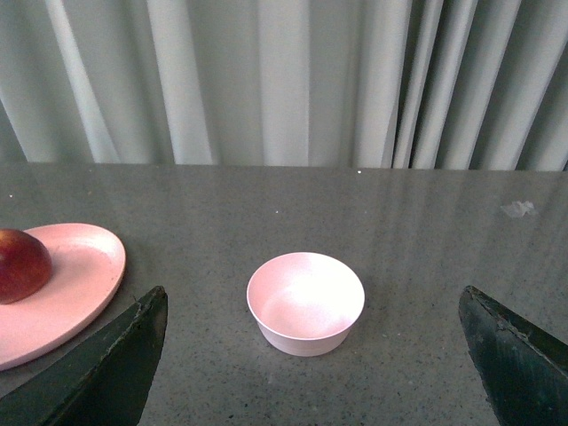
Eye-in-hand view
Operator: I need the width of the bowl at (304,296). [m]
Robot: 0.123 m.
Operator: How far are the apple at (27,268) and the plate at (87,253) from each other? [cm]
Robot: 8.8 cm.
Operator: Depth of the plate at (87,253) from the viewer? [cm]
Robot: 48.9 cm.
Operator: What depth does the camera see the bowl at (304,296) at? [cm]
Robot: 42.4 cm.
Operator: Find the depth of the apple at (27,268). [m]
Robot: 0.405 m.
